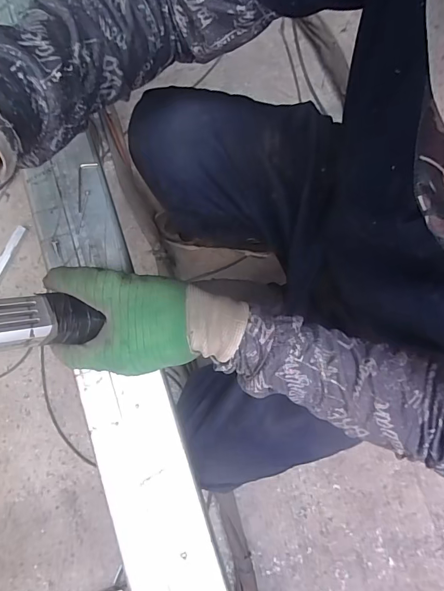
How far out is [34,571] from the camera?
0.727m

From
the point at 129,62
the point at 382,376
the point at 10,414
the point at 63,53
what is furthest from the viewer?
the point at 10,414

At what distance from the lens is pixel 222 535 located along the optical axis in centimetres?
78.7

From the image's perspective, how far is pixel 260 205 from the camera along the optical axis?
0.480 meters

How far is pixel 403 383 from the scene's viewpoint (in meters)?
0.336

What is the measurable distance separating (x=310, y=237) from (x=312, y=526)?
607mm

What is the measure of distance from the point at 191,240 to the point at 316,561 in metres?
0.675

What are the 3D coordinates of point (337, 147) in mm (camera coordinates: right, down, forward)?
(131, -181, 491)

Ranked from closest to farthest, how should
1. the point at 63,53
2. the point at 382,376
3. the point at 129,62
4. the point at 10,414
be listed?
the point at 63,53, the point at 129,62, the point at 382,376, the point at 10,414

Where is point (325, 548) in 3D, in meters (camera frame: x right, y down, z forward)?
(0.185, 0.485, 0.814)

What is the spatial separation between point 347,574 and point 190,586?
2.007 ft

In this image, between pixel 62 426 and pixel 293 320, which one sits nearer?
pixel 293 320

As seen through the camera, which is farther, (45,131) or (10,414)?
(10,414)

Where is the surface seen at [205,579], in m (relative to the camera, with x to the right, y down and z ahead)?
(-0.020, 0.241, 0.347)

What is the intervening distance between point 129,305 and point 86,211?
0.485 ft

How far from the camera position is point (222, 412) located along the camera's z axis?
563mm

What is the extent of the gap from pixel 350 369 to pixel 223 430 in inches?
10.86

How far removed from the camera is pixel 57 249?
0.376 meters

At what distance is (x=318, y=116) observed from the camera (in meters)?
0.472

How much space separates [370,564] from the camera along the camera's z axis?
830mm

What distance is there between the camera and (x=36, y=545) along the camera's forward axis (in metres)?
0.733

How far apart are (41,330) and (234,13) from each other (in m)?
0.267
